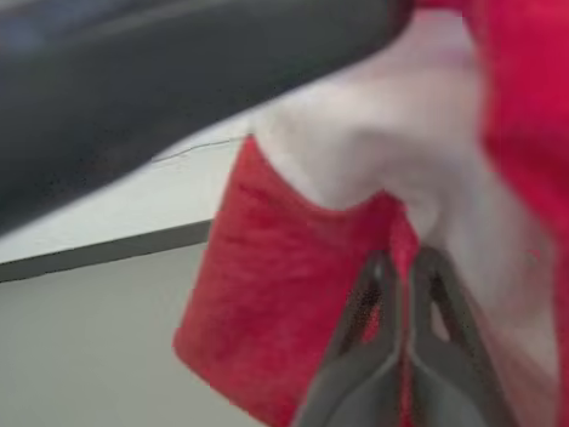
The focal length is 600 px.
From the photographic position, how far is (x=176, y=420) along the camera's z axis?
2.332ft

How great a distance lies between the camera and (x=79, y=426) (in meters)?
0.74

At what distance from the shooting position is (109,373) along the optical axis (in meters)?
0.79

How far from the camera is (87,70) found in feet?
0.19

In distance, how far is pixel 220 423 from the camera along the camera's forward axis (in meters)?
0.69

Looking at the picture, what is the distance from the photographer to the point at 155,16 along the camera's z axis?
0.194 feet

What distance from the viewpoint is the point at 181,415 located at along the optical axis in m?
0.71

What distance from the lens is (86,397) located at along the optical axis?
2.552ft
